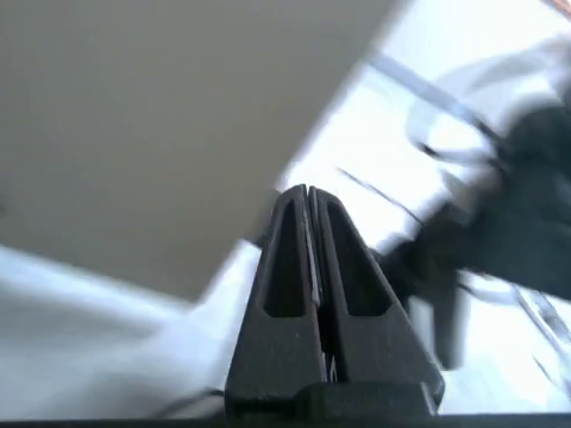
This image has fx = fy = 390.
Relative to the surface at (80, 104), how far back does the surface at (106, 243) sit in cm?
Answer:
19.1
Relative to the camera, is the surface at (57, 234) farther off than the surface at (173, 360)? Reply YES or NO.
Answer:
NO
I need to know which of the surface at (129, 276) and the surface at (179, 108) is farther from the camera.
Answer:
surface at (129, 276)
